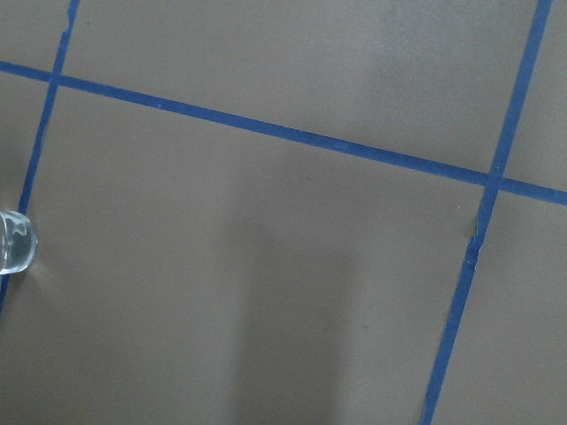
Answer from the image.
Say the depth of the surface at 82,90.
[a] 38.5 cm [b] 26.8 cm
[a]

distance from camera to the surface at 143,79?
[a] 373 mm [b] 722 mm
[a]

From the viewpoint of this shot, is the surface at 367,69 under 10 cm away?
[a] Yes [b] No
[b]

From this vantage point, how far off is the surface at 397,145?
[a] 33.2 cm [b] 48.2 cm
[a]

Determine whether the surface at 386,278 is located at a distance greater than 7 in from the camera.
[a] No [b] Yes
[b]

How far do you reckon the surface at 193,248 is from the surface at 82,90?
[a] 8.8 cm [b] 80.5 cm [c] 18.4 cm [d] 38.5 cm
[c]

